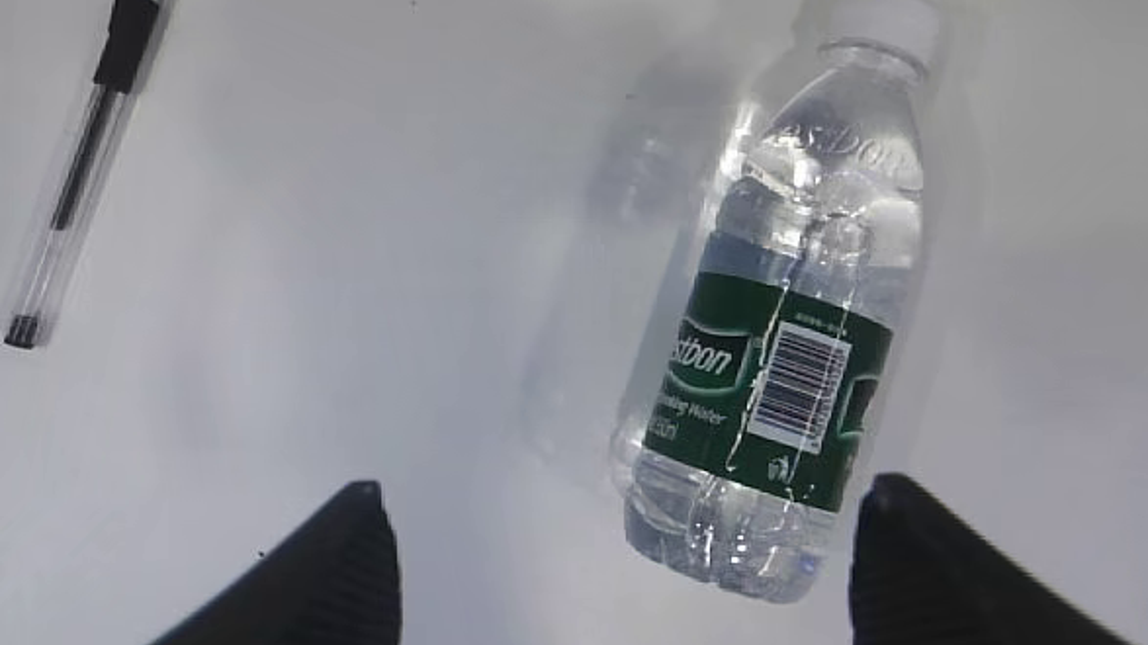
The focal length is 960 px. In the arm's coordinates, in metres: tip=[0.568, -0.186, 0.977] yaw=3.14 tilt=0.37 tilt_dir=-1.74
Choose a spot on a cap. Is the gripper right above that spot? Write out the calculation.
Cap: at (902, 20)
Where the gripper would land: (571, 347)
Gap right in the picture: about 0.095 m
Gap up in the picture: about 0.097 m
Picture right, in the arm's axes = (cos(yaw), sin(yaw)) = (cos(3.14), sin(3.14)) = (-1.000, 0.002)
Picture up, in the arm's axes = (-sin(yaw), cos(yaw)) = (-0.002, -1.000)
Move = gap right * picture right + gap up * picture up = 0.095 * (-1.000, 0.002) + 0.097 * (-0.002, -1.000) = (-0.095, -0.097) m
Target = tip + move = (0.568, -0.186) + (-0.095, -0.097) = (0.473, -0.283) m
Length of the move = sqrt((-0.095)^2 + (-0.097)^2) = 0.136 m
Lined up (within 0.02 m)? 0.136 >= 0.02, so no
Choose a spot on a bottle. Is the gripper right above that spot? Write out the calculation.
Bottle: at (732, 483)
Where the gripper would land: (571, 347)
Gap right in the picture: about 0.041 m
Gap up in the picture: about -0.030 m
Picture right, in the arm's axes = (cos(yaw), sin(yaw)) = (cos(3.14), sin(3.14)) = (-1.000, 0.002)
Picture up, in the arm's axes = (-sin(yaw), cos(yaw)) = (-0.002, -1.000)
Move = gap right * picture right + gap up * picture up = 0.041 * (-1.000, 0.002) + (-0.030) * (-0.002, -1.000) = (-0.041, 0.030) m
Target = tip + move = (0.568, -0.186) + (-0.041, 0.030) = (0.527, -0.156) m
Length of the move = sqrt((-0.041)^2 + 0.030^2) = 0.051 m
Lined up (within 0.02 m)? 0.051 >= 0.02, so no
